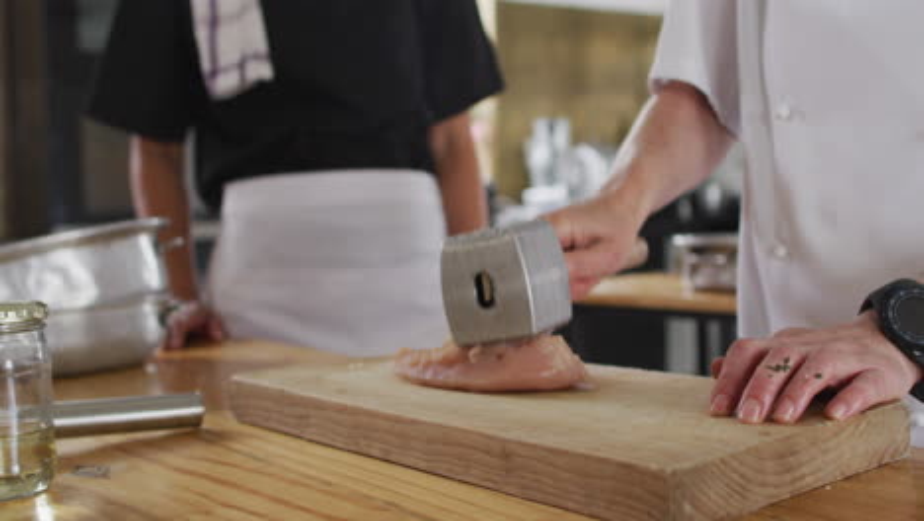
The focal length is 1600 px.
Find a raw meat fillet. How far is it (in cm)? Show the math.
Pixel: (494, 366)
Opposite edges: (395, 368), (583, 366)
Size in pixels = √((583 − 395)² + (368 − 366)²) = 188 px
Real size ≈ 17.5 cm
Depth = focal length × real size ÷ size in pixels = 1600 × 17.5 ÷ 188 = 148.9 cm
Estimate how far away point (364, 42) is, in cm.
214.6
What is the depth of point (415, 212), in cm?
216.7
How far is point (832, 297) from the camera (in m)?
1.661
